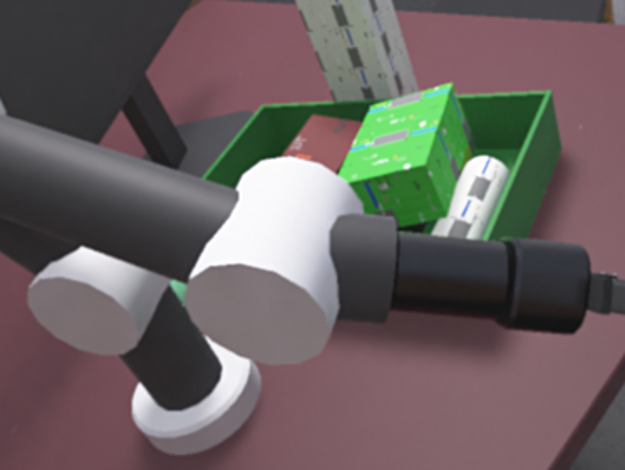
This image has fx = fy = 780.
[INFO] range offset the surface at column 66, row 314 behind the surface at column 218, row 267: 174 mm
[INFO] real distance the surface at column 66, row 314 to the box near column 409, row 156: 326 mm
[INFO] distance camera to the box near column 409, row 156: 717 mm
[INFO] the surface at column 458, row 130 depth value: 799 mm
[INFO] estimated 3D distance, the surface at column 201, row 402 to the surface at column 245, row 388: 40 mm
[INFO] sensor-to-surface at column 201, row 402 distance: 703 mm
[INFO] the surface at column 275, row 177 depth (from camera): 491 mm
